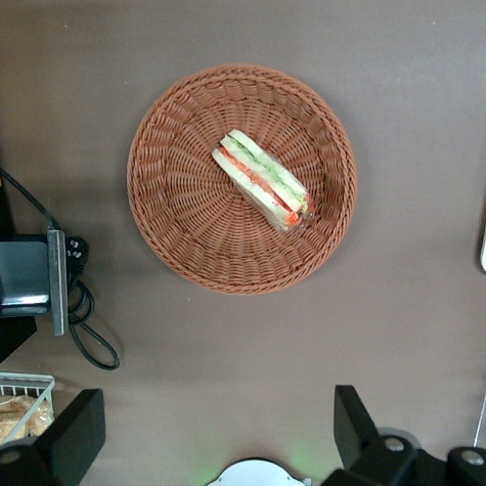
Need to know the nearer one: the round reddish-brown basket at [181, 226] or the sandwich at [263, 181]. sandwich
Not the length, the width: how wide is the round reddish-brown basket at [181, 226] in inches? Leave out the unit. 11
